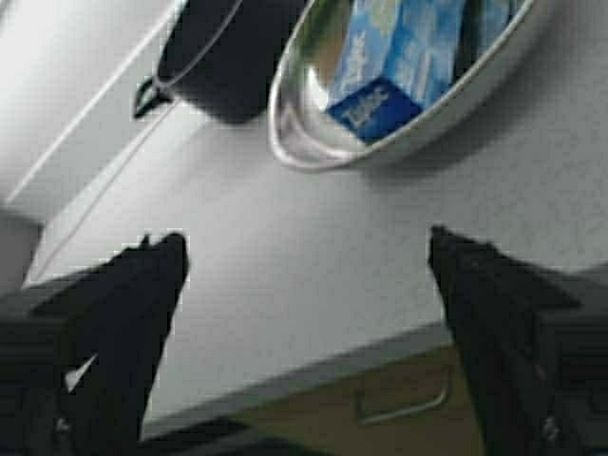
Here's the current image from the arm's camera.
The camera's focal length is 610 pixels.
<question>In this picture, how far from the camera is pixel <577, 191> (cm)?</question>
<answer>29.8 centimetres.</answer>
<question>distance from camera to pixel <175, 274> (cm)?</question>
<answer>12.0 centimetres.</answer>
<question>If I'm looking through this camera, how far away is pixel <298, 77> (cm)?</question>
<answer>51.3 centimetres.</answer>
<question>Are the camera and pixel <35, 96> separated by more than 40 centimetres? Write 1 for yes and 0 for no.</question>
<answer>1</answer>
